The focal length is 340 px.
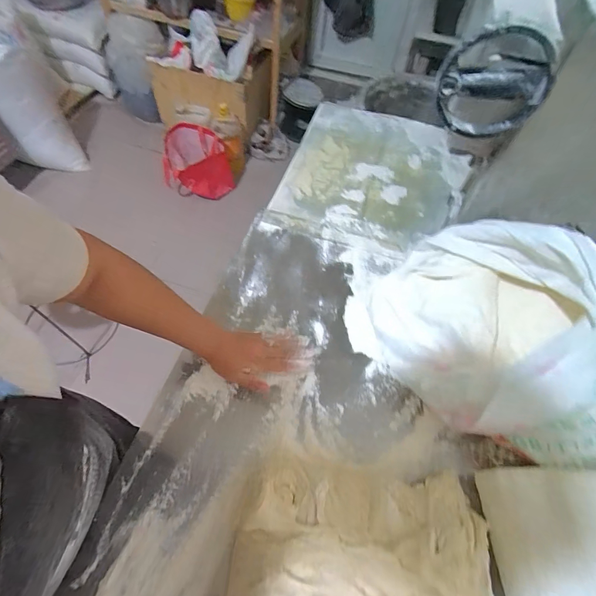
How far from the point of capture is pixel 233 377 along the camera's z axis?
49.4 centimetres

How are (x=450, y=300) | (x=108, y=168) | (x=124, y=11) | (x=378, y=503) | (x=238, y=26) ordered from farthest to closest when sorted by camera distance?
(x=108, y=168)
(x=124, y=11)
(x=238, y=26)
(x=450, y=300)
(x=378, y=503)

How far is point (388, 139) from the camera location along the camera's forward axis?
3.077 ft

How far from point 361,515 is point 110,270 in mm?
408

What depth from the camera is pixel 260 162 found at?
2285mm

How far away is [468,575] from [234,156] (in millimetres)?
2078

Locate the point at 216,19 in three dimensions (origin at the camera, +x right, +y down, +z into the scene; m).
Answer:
(-0.459, -1.571, 1.908)

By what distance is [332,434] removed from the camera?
51.2 centimetres

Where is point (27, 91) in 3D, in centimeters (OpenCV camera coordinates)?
(-140.5, -107.5, 175.8)

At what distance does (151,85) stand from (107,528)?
2.539m

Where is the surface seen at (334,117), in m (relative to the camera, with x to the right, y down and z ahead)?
(0.105, -0.525, 0.984)

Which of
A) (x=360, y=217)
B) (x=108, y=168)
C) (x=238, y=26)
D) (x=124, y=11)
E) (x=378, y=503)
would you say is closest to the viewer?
(x=378, y=503)

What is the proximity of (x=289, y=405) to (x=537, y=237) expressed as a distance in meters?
0.428

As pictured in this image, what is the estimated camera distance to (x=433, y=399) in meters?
0.488

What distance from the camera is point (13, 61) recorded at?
1640 mm

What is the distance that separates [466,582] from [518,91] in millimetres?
531

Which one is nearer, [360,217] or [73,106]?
[360,217]

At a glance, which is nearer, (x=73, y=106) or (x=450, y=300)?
(x=450, y=300)

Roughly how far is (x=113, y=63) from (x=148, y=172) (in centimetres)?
69.1

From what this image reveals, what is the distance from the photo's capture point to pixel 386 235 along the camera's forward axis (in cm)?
73.4

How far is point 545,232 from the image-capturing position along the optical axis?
0.458 meters

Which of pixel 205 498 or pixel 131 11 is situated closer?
pixel 205 498

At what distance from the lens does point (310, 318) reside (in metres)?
0.611
